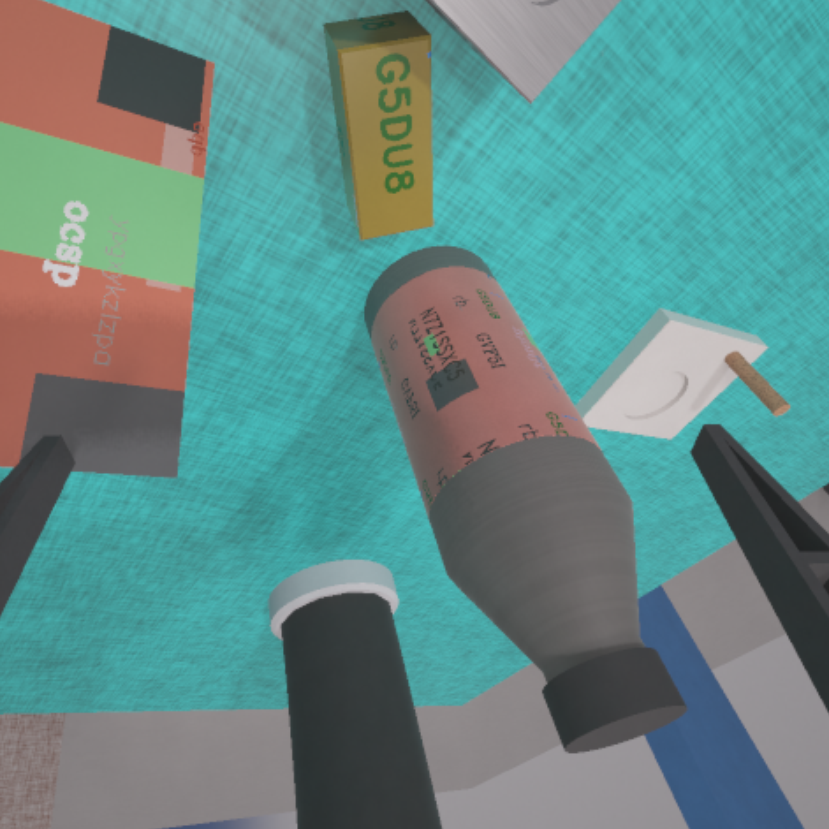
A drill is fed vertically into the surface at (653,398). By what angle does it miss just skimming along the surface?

89°.

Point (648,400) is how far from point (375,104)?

23.6 centimetres.

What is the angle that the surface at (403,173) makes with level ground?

0°.

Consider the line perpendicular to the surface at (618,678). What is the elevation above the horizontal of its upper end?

0°.

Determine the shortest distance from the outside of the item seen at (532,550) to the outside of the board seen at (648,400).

8.6 centimetres.

